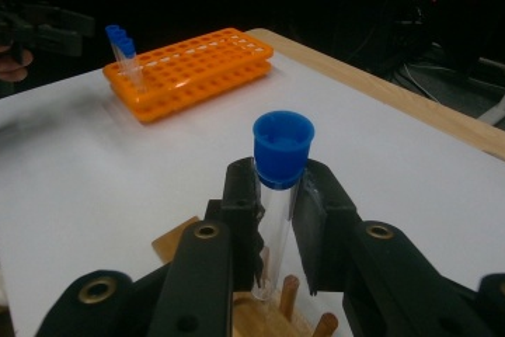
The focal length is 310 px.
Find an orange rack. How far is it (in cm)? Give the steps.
Position in the image: (192, 69)
Edge pixels: (119, 96), (269, 46)
Span in pixels = sqrt((269 - 119)^2 + (96 - 46)^2) = 158 px
True span ≈ 24.5 cm
Distance = focal length * true span / span in pixels = 310 * 24.5 / 158 = 48.1 cm
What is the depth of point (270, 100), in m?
0.47
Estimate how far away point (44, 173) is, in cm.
36.7
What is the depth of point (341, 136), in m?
0.40
